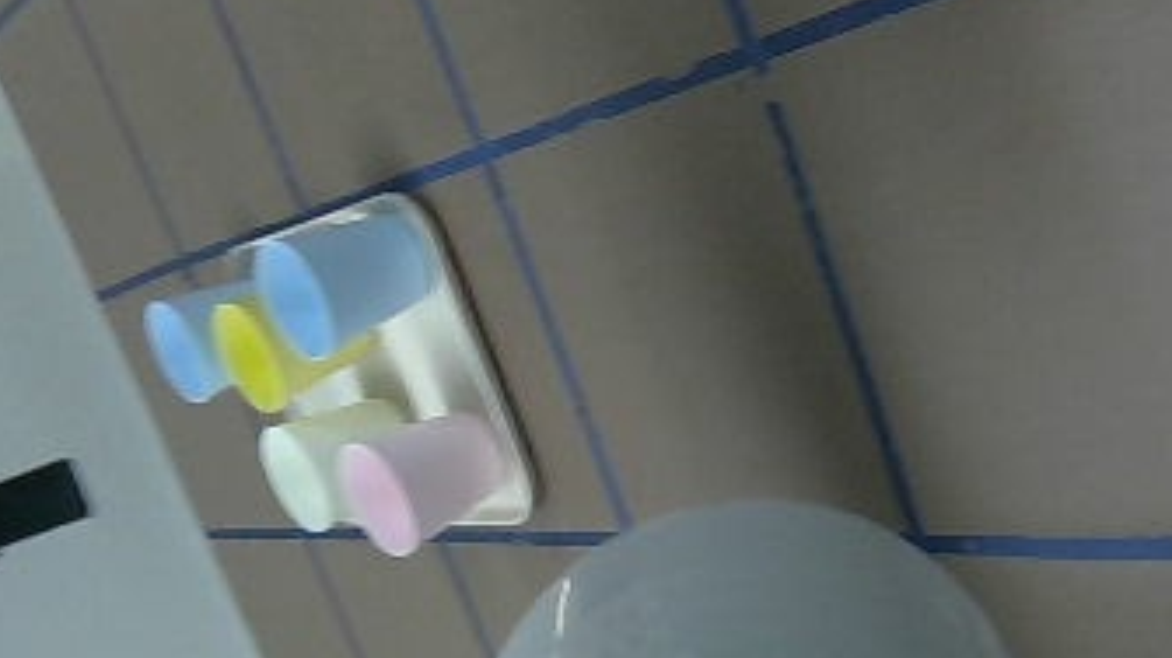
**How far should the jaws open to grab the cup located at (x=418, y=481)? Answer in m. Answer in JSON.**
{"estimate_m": 0.065}

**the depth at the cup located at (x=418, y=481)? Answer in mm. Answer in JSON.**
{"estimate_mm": 990}

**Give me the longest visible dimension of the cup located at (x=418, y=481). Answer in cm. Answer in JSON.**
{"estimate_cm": 10.2}

